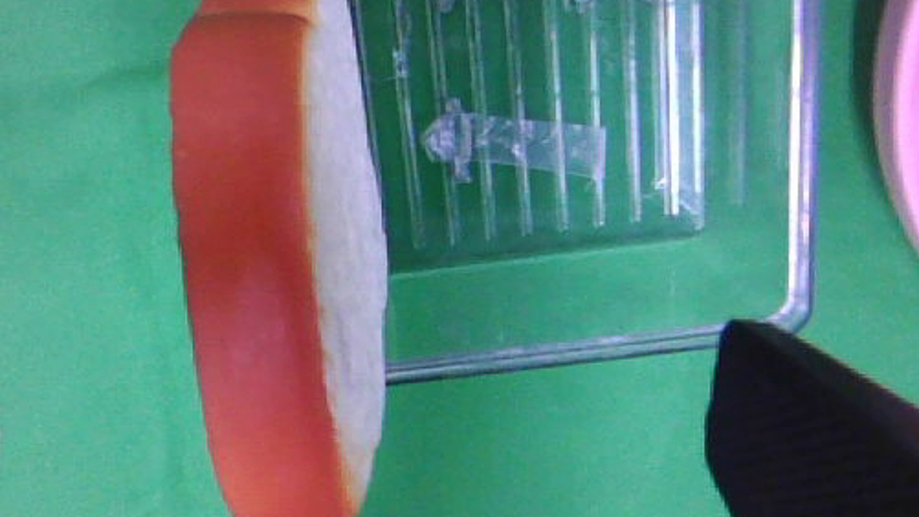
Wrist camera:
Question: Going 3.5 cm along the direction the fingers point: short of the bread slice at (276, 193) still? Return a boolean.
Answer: False

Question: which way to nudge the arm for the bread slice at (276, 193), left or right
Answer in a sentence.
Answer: Relative to the end effector, the bread slice at (276, 193) falls on the left.

